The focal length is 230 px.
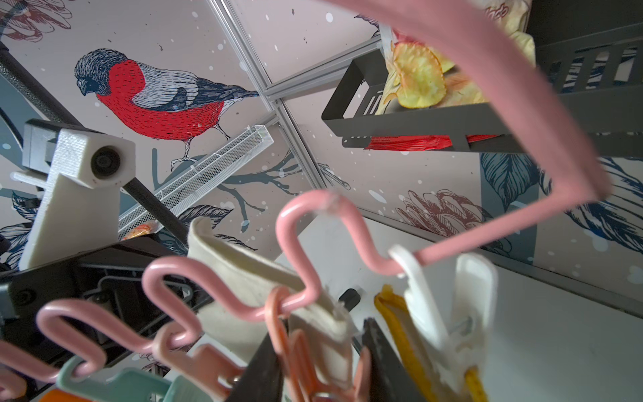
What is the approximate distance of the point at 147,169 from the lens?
0.583 meters

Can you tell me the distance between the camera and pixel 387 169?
0.596 metres

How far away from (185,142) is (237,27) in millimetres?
324

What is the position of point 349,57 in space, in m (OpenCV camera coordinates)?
(0.046, -0.231, 0.394)

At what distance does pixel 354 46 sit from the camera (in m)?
0.436

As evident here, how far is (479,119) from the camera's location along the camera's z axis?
0.193m

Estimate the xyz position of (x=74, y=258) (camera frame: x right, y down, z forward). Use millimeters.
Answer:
(-151, 34, 137)

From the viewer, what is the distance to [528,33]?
22.5cm

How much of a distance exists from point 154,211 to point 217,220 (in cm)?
44.8

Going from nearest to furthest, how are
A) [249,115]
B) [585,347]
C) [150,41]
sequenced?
[585,347], [150,41], [249,115]

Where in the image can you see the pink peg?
(296, 350)

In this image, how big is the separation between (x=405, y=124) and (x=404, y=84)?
3.9cm

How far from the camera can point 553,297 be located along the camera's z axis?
1.215ft

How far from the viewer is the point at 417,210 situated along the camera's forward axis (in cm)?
59.6

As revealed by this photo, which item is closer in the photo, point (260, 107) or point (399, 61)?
point (399, 61)

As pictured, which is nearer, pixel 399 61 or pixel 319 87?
pixel 399 61

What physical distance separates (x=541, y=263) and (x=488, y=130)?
0.392 metres

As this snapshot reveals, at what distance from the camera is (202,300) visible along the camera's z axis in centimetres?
14.3
